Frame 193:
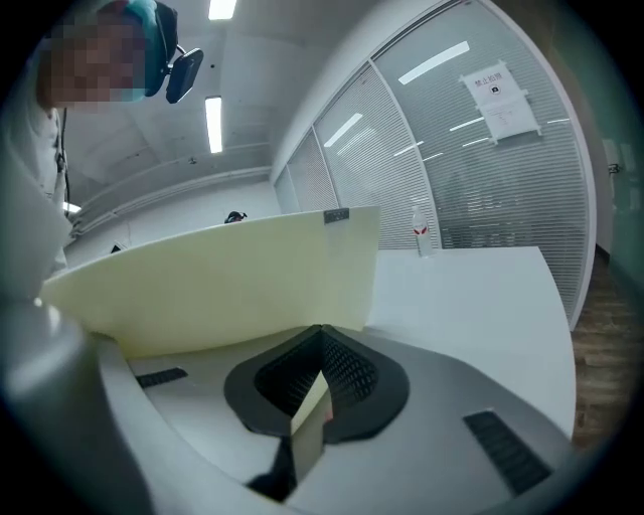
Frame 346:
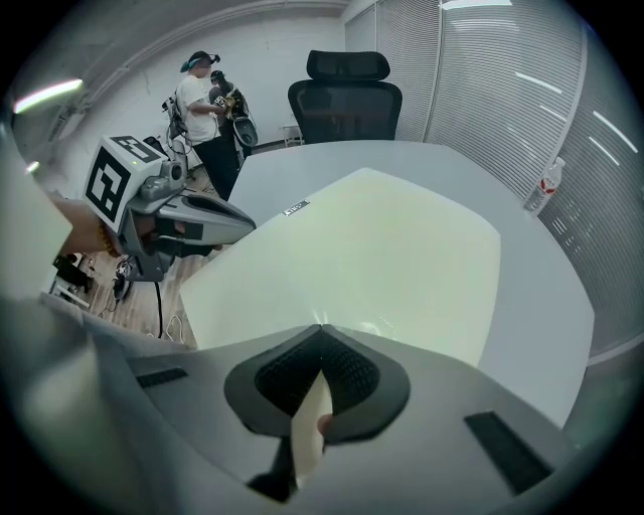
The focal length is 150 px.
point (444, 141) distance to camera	3 feet
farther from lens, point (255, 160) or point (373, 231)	point (255, 160)
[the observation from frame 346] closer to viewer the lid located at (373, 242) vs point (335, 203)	the lid located at (373, 242)
